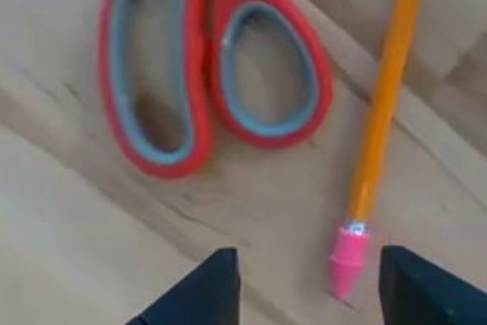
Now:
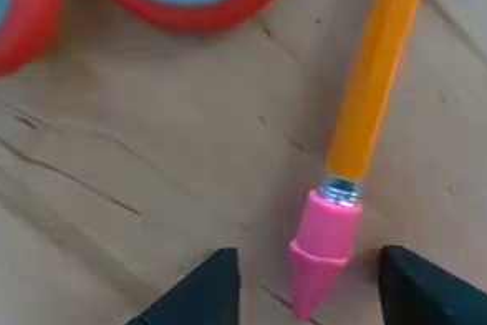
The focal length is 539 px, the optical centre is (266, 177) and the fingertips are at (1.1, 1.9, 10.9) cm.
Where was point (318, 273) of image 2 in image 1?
[346, 272]
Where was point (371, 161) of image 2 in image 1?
[372, 209]
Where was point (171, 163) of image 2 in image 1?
[265, 216]
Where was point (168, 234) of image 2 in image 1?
[263, 256]
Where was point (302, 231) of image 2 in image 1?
[336, 249]
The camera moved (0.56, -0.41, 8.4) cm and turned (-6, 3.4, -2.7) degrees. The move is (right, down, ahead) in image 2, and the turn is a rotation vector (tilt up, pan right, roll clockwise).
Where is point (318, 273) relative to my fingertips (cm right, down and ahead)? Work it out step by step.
In image 1: (346, 272)
Lens distortion: small
Corrected for the turn = (346, 272) rotated by (6, -3.4, 2.7) degrees = (310, 217)
Shift in y = 217 - 273 = -56 px
Pixels from centre = 217 - 177 = 40 px
Depth = (focal length × move down - pixels from centre × move ahead) / shift = (539 × (-0.41) - 40 × 8.4) / (-56) = (-220.99 - 336) / (-56) = -556.99 / (-56) = 9.9 cm
Right of the camera = (x - centre x) × depth / focal length = (318 - 266) × 9.9 / 539 = 1.0 cm
Down from the camera = (y - centre y) × depth / focal length = (273 - 177) × 9.9 / 539 = 1.8 cm
From the fingertips = (right, down, depth) - fingertips = (1.0, 1.8, 9.9) - (1.1, 1.9, 10.9) = (-0.1, -0.1, -1.0) cm
Between the fingers? yes
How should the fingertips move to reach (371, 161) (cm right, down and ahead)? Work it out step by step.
In image 1: (372, 209)
Lens distortion: small
Corrected for the turn = (372, 209) rotated by (6, -3.4, 2.7) degrees = (339, 157)
Shift in x = 339 - 371 = -32 px
Pixels from centre = 339 - 266 = 73 px
Depth = (focal length × move right - pixels from centre × move ahead) / shift = (539 × 0.56 - 73 × 8.4) / (-32) = (301.84 - 613.2) / (-32) = -311.36 / (-32) = 9.7 cm
Right of the camera = (x - centre x) × depth / focal length = (371 - 266) × 9.7 / 539 = 1.9 cm
Down from the camera = (y - centre y) × depth / focal length = (161 - 177) × 9.7 / 539 = -0.3 cm
From the fingertips = (right, down, depth) - fingertips = (1.9, -0.3, 9.7) - (1.1, 1.9, 10.9) = (0.8, -2.2, -1.2) cm
Between the fingers? no
